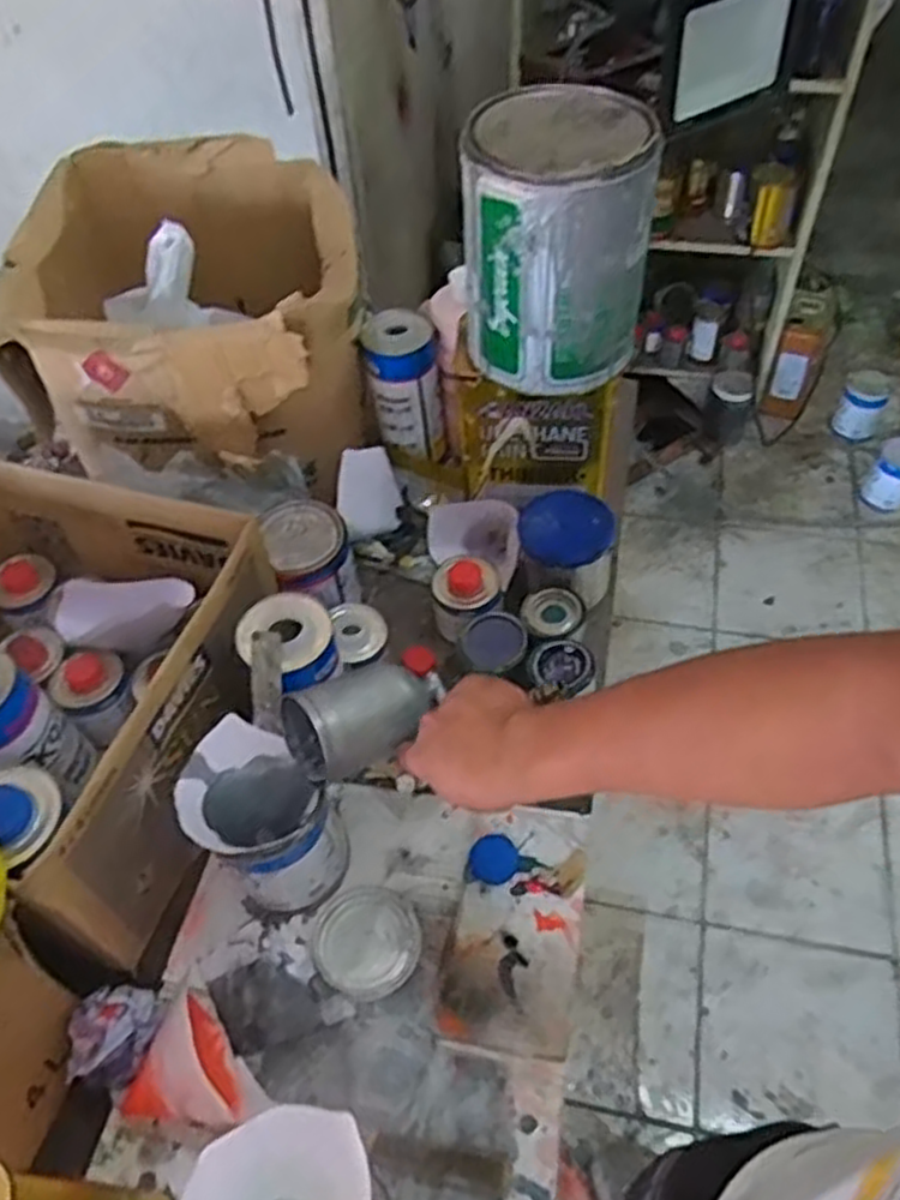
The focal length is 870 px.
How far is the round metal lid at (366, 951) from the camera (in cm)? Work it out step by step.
Edge pixels: (366, 885), (366, 1002)
True span ≈ 10.3 cm
Span in the image = 1002 − 885 = 117 px
Distance from the camera = focal length × true span / span in the image = 870 × 10.3 / 117 = 76.6 cm
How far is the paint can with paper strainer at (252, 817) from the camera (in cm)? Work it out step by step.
Edge pixels: (195, 748), (336, 890)
True span ≈ 17.5 cm
Span in the image = √((336 − 195)² + (890 − 748)²) = 200 px
Distance from the camera = focal length × true span / span in the image = 870 × 17.5 / 200 = 76.1 cm
